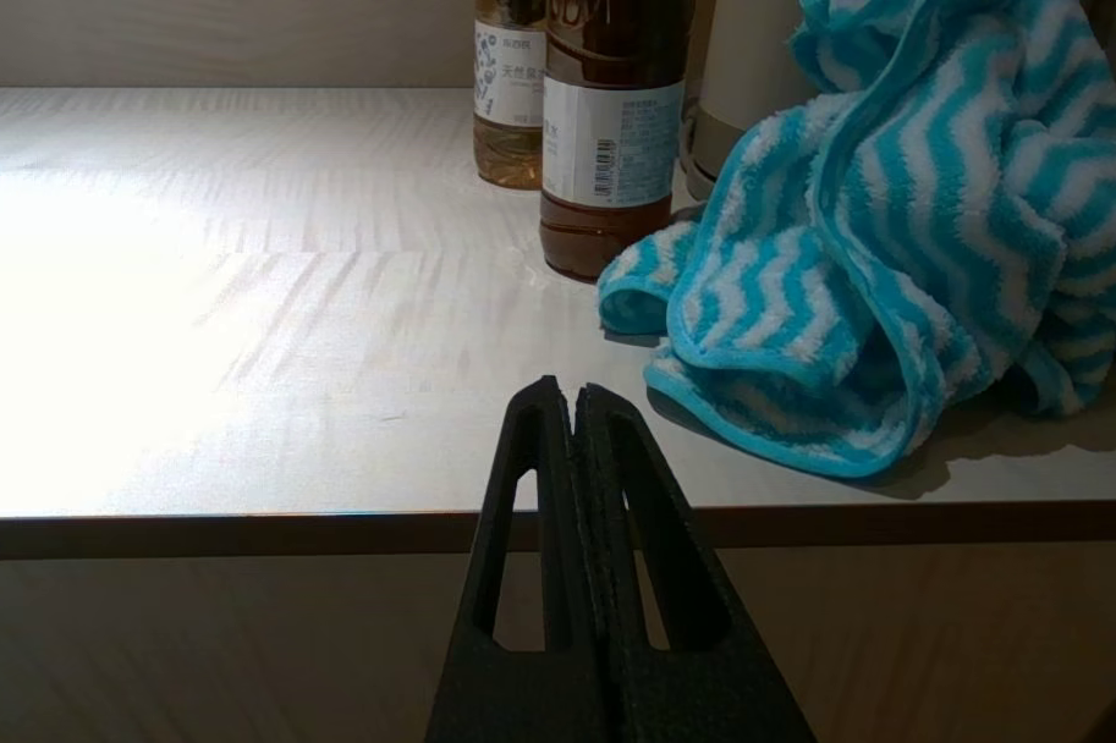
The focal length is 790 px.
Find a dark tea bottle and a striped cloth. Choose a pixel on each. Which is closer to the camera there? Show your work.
Dark tea bottle: at (614, 133), depth ≈ 34.3 cm
Striped cloth: at (891, 234), depth ≈ 26.5 cm
Depths: 26.5 < 34.3
Answer: striped cloth
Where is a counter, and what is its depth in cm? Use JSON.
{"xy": [98, 368], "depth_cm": 33.2}
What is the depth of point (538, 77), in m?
0.446
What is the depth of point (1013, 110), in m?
0.264
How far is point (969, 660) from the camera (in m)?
0.313
